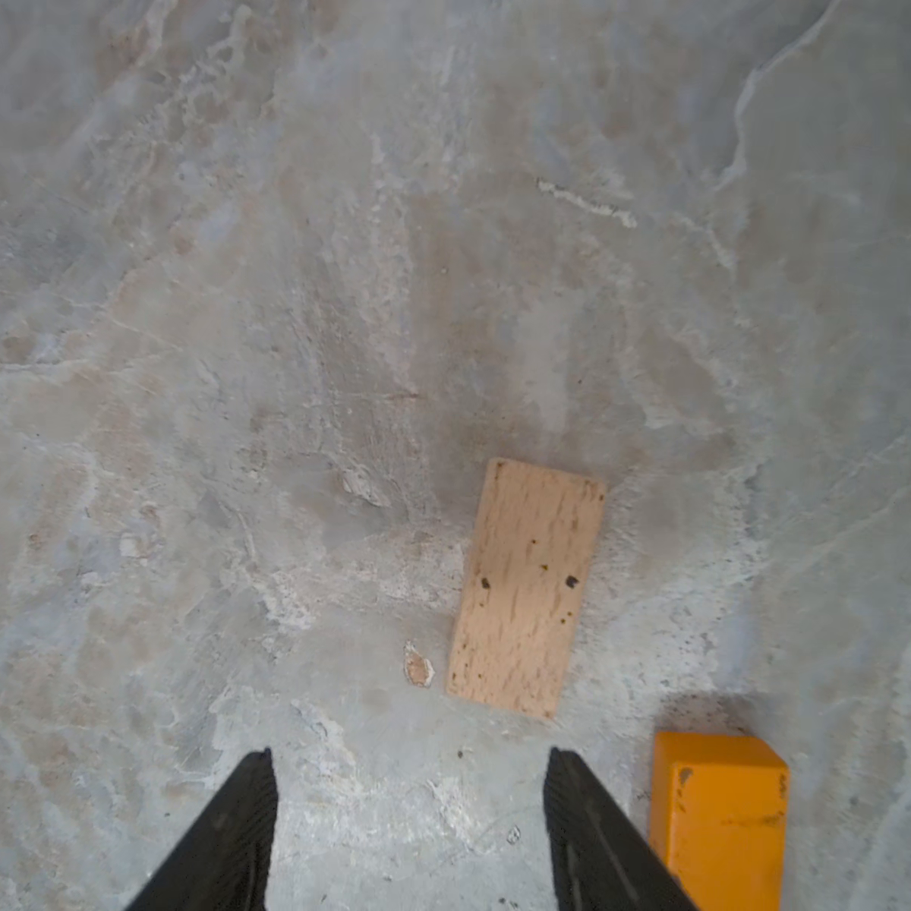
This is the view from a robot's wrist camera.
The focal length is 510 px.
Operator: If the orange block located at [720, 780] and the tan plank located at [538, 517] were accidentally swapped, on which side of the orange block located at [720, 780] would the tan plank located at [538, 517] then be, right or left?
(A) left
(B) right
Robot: B
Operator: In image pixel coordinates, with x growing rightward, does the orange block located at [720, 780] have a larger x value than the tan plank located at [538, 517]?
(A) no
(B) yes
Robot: B
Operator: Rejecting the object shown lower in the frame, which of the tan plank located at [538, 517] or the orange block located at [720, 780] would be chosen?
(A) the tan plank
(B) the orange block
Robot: A
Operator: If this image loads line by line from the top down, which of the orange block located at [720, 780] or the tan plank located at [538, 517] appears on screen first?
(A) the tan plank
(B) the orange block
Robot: A
